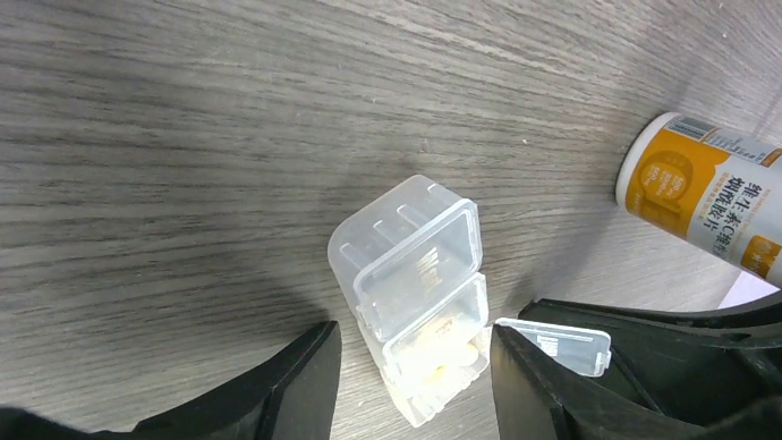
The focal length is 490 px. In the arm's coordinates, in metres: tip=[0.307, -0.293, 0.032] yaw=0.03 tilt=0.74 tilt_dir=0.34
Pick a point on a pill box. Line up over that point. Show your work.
Pill box: at (417, 244)
Where the gripper would land: (410, 333)
Error right in the image ≈ -0.003 m
Error up in the image ≈ 0.037 m
Image right, in the arm's axes = (cos(yaw), sin(yaw)) = (cos(0.03), sin(0.03)) = (1.000, 0.030)
Image up, in the arm's axes = (-sin(yaw), cos(yaw)) = (-0.030, 1.000)
Move = error right × image right + error up × image up = -0.003 × (1.000, 0.030) + 0.037 × (-0.030, 1.000) = (-0.004, 0.037) m
New position = tip + move = (0.307, -0.293) + (-0.004, 0.037) = (0.303, -0.256) m
Length of the move = √((-0.004)² + 0.037²) = 0.037 m
Lined up before the move (within 0.02 m)? 0.037 ≥ 0.02, so no
